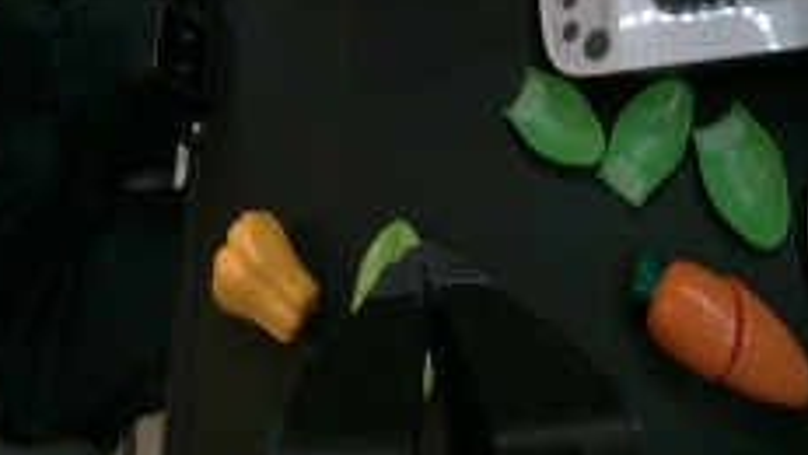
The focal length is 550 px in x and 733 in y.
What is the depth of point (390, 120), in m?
0.35
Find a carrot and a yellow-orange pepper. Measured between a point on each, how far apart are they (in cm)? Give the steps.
Carrot: pixel (729, 334), depth ≈ 23.8 cm
Yellow-orange pepper: pixel (264, 271), depth ≈ 32.1 cm
Difference across the image ≈ 22.3 cm
Depth difference = 32.1 − 23.8 = 8.3 cm
Distance = √(difference across the image² + depth difference²) = √(22.3² + 8.3²) = 23.8 cm
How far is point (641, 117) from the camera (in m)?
0.29
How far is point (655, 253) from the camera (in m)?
0.28
